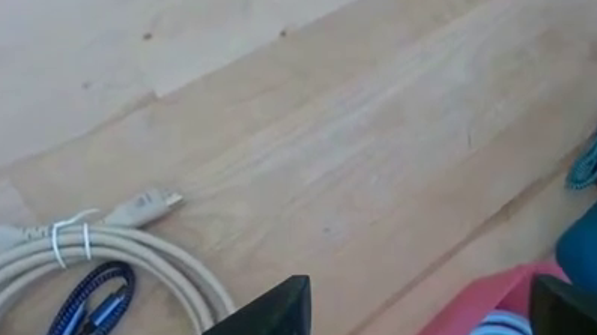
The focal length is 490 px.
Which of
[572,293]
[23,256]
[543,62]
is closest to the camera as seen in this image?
[572,293]

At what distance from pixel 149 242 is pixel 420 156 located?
0.189 m

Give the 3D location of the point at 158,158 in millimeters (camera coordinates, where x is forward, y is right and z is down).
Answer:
(313, -83, -5)

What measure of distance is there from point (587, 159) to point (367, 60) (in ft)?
0.653

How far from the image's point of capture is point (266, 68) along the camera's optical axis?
33.9 cm

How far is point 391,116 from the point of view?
35.0cm

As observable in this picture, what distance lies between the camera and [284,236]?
318mm

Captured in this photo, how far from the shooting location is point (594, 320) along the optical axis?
7.2 centimetres

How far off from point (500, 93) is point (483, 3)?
76mm

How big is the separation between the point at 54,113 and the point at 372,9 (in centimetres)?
21.9

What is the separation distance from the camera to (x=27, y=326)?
0.280m

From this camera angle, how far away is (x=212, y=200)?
0.314 metres

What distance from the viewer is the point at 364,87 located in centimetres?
35.0

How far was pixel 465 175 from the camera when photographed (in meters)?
0.352

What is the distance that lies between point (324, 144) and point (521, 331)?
0.189m

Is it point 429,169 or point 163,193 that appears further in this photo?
point 429,169

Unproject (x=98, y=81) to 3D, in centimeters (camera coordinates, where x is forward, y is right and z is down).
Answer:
(31.7, -11.7, -5.0)

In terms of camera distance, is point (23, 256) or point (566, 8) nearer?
point (23, 256)

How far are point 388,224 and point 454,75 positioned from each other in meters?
0.129

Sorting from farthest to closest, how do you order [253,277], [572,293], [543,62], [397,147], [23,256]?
[543,62]
[397,147]
[253,277]
[23,256]
[572,293]

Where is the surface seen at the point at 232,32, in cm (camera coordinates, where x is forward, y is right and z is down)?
(33.9, -4.2, -8.9)

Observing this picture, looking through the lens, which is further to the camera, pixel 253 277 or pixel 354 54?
pixel 354 54

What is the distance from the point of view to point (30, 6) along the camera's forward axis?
12.54 inches
